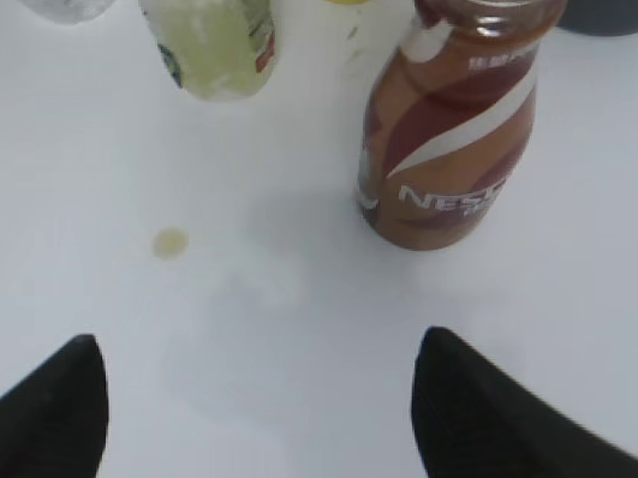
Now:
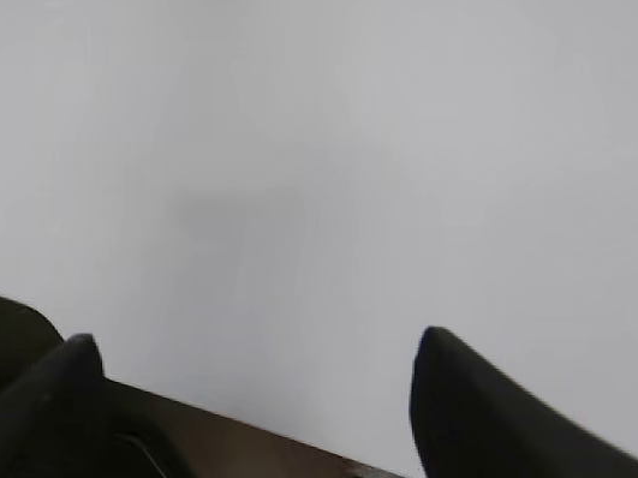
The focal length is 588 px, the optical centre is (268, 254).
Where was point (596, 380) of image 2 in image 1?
out of view
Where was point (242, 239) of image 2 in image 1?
out of view
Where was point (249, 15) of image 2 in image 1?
[438, 307]
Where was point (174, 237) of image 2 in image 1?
out of view
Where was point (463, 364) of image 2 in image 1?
on the gripper
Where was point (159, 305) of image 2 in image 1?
out of view
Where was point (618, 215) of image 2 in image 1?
out of view
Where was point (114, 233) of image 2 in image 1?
out of view
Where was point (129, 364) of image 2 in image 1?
out of view
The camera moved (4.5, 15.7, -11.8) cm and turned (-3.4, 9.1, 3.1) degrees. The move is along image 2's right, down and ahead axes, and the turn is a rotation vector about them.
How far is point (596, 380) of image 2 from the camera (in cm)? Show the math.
Match in image 1: out of view, so can't triangulate
Depth ≈ 32.9 cm
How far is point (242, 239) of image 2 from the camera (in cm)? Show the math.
Match in image 1: out of view, so can't triangulate
Depth ≈ 34.2 cm
